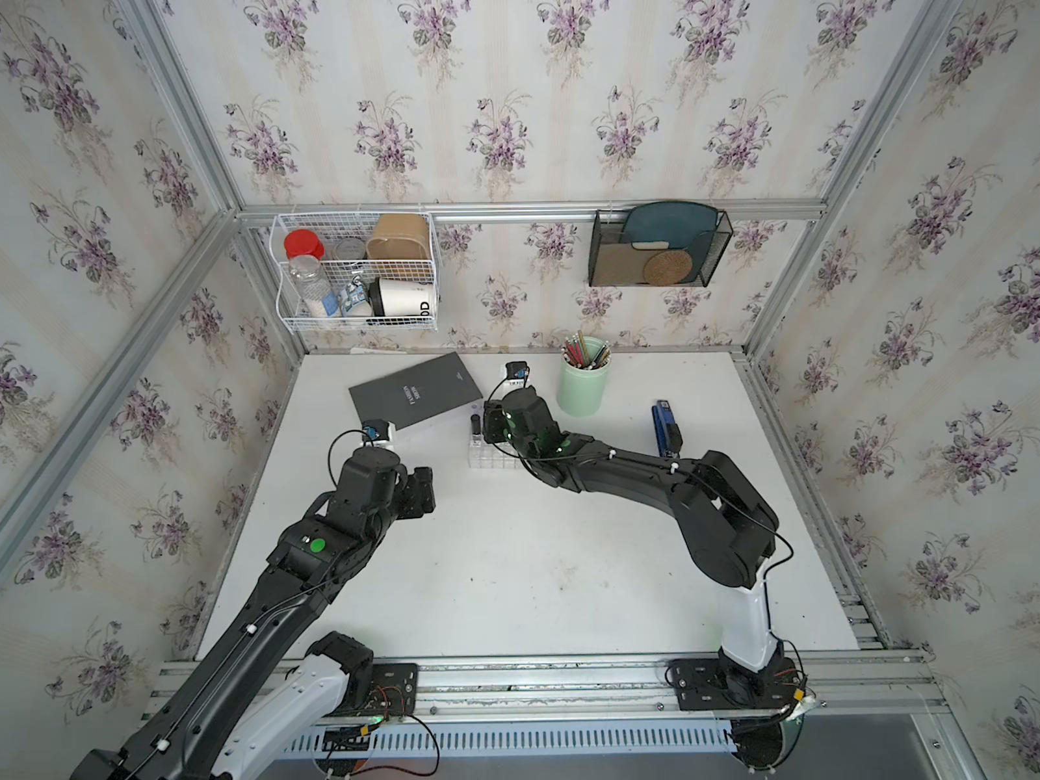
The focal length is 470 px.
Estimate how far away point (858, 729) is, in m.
0.716
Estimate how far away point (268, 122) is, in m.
0.851
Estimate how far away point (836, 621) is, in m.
0.826
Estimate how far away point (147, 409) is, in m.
0.758
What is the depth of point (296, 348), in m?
1.221
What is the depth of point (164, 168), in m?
0.787
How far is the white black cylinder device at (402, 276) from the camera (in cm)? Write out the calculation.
Opposite edges: (377, 276), (426, 277)
Real span ≈ 9.7 cm
Span in the image = √((426 − 377)² + (277 − 276)²) = 49 px
Distance from the camera = focal length × real span ÷ span in the image = 470 × 9.7 ÷ 49 = 93.0 cm
